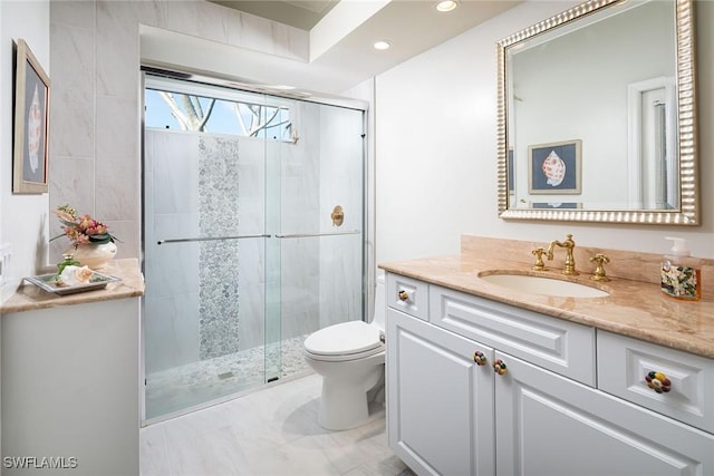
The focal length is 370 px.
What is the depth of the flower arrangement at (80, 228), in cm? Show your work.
Endpoints: (55, 210), (119, 240)
Actual size ≈ 30.1 cm
Size in the image = sqrt((119 - 55)^2 + (240 - 210)^2) = 71 px
Depth = focal length * actual size / size in the image = 370 * 30.1 / 71 = 156.9 cm
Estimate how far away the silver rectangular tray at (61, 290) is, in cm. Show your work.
Endpoints: (26, 283), (119, 278)
Actual size ≈ 32.9 cm
Size in the image = sqrt((119 - 26)^2 + (283 - 278)^2) = 93 px
Depth = focal length * actual size / size in the image = 370 * 32.9 / 93 = 130.9 cm
